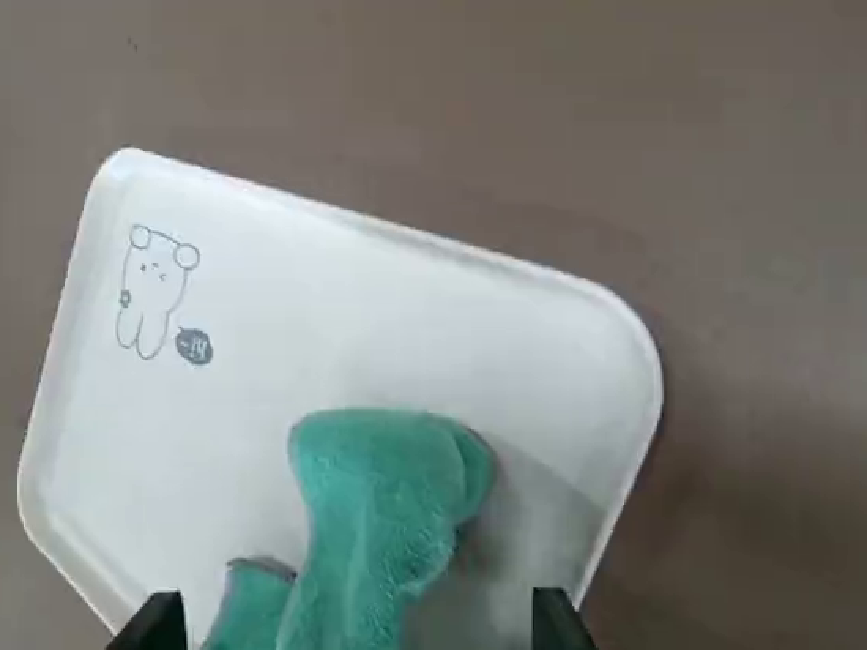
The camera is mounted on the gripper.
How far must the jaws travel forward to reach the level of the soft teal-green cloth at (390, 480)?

3.0 cm.

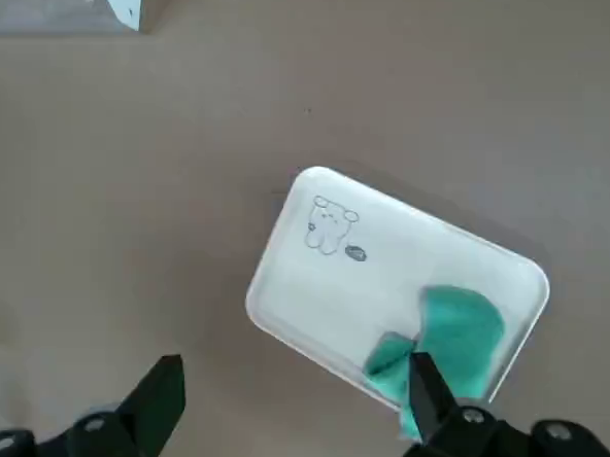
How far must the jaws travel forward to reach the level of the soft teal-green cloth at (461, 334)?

24.8 cm.

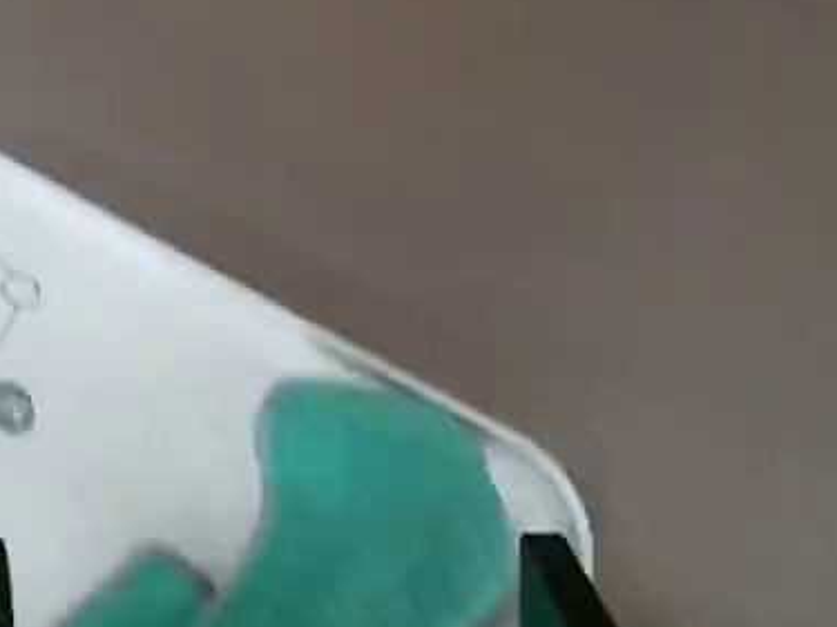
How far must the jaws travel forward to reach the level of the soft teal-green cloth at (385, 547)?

6.9 cm.

